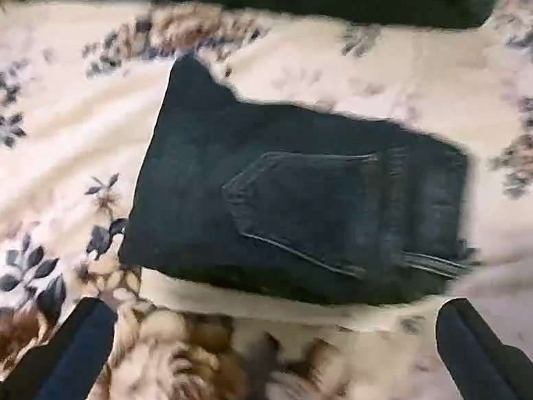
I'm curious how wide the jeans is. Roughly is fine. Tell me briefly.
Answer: My estimate is 139 mm.
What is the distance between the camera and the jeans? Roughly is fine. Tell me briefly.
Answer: 274 mm, roughly.
